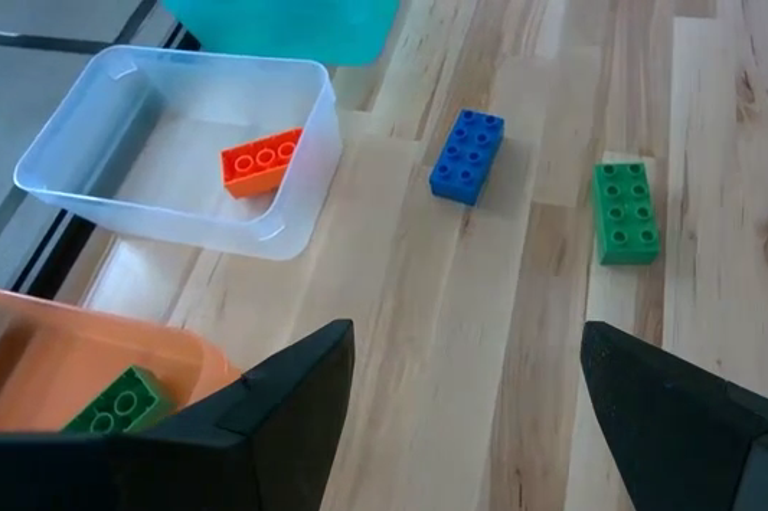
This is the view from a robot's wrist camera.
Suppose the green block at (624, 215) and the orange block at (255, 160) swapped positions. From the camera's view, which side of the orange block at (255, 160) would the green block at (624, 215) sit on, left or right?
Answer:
left
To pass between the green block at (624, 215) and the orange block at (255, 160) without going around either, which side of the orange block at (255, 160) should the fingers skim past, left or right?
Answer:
right
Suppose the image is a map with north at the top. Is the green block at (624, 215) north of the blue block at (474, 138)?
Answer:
no
